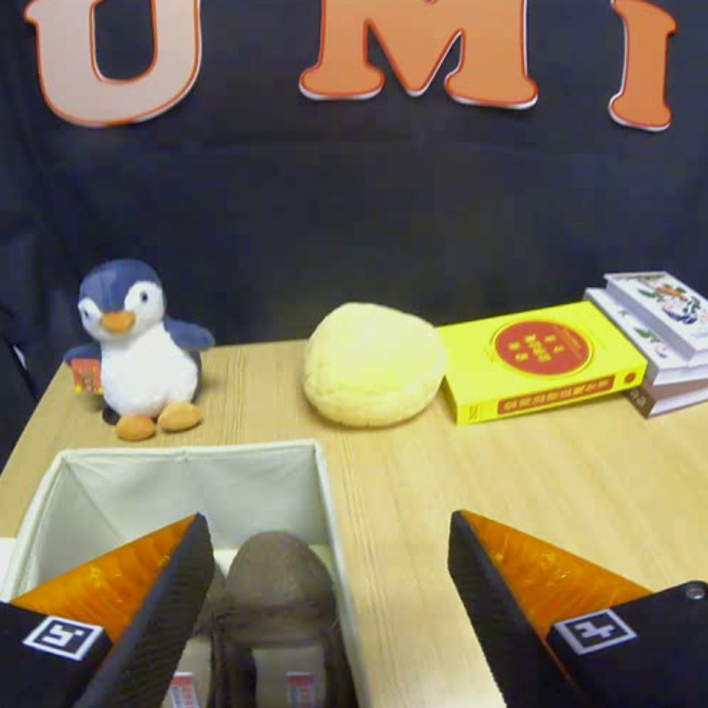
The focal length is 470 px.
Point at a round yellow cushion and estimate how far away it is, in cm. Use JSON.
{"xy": [372, 376], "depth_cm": 49.8}
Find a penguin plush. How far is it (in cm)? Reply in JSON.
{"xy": [150, 345], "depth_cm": 51.1}
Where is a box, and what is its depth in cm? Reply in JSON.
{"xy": [118, 491], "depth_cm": 30.6}
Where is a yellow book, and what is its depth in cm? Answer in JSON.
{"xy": [539, 359], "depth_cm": 57.0}
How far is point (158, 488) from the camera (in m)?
0.308
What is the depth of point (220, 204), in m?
0.695
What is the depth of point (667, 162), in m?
0.676
